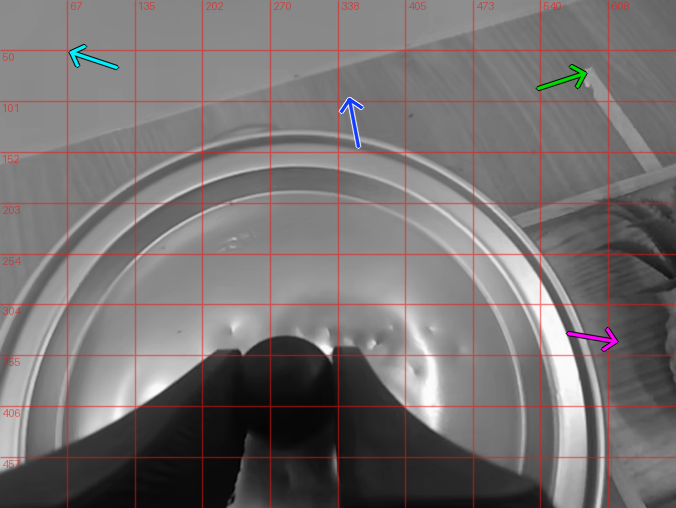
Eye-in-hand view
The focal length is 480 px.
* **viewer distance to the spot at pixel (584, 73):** 32.7 centimetres
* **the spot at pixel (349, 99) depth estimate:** 31.8 centimetres
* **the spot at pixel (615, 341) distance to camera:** 24.8 centimetres
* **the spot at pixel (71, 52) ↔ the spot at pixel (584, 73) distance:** 32.1 centimetres
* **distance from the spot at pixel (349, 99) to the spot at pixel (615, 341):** 21.4 centimetres
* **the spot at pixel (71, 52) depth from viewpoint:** 26.3 centimetres
